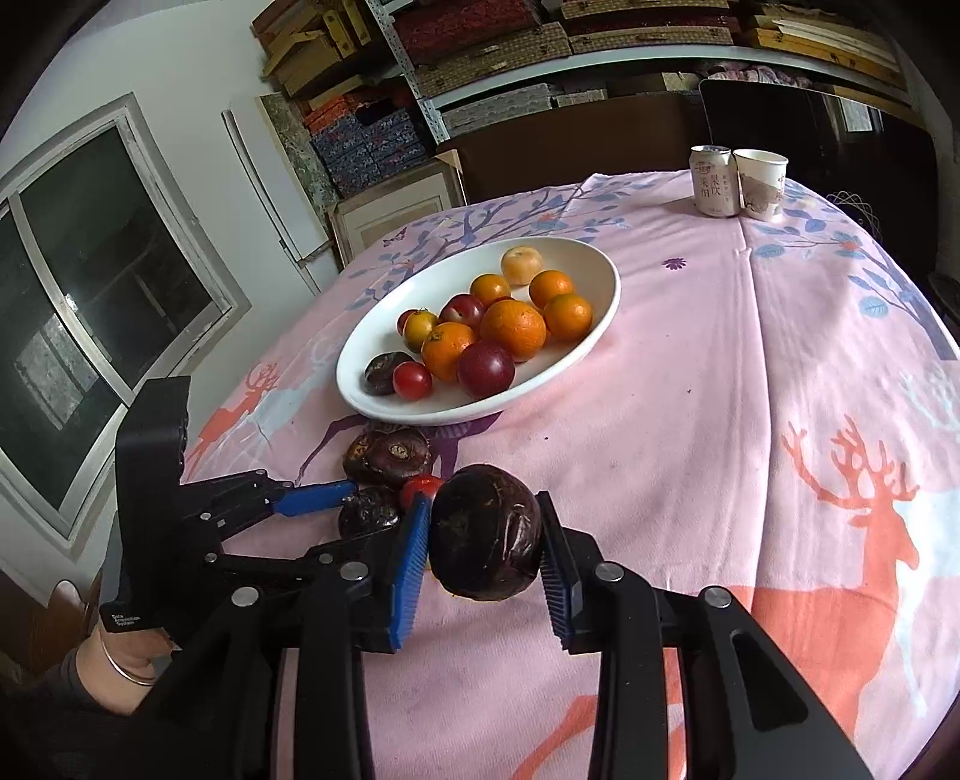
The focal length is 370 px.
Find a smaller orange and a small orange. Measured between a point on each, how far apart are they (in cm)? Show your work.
Smaller orange: at (568, 315), depth ≈ 24.4 cm
Small orange: at (441, 350), depth ≈ 25.8 cm
Gap in the image plane ≈ 9.1 cm
Depth gap = 25.8 − 24.4 = 1.4 cm
Straight-line distance = √(gap in the image plane² + depth gap²) = √(9.1² + 1.4²) = 9.2 cm
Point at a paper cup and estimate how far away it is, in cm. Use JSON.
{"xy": [765, 204], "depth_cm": 29.3}
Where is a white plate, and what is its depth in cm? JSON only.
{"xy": [594, 277], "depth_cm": 28.9}
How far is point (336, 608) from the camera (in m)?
0.065
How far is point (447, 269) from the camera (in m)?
0.393
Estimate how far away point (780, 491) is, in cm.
14.0
